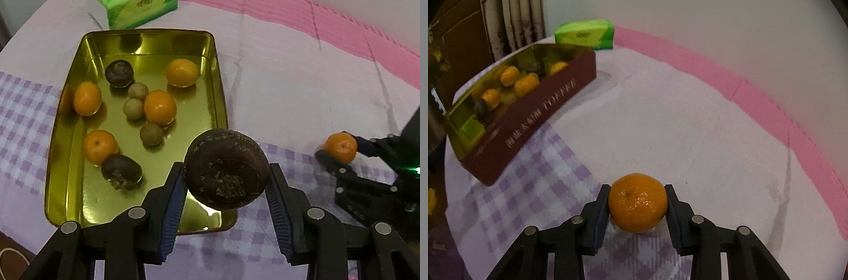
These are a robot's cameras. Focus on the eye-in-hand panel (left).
Q: teleop here, will the round dark brown fruit at (x=227, y=174) fit between the pads at 18 millimetres open? (yes/no)
A: No.
Q: Which is at less depth: the round dark brown fruit at (x=227, y=174) or the open gold-lined rectangular tin at (x=73, y=124)? Tell me briefly.
A: Pretty sure it's the round dark brown fruit.
